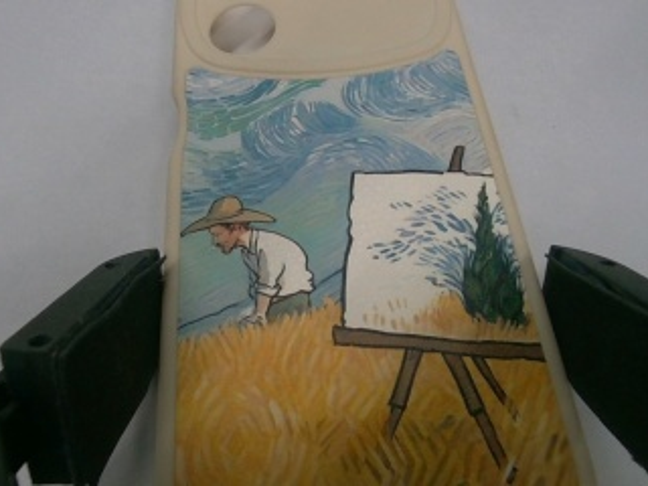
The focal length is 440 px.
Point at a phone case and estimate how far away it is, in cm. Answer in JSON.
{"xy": [363, 367], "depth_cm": 7.6}
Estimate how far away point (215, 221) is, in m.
0.09
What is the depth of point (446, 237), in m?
0.09
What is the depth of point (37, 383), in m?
0.06
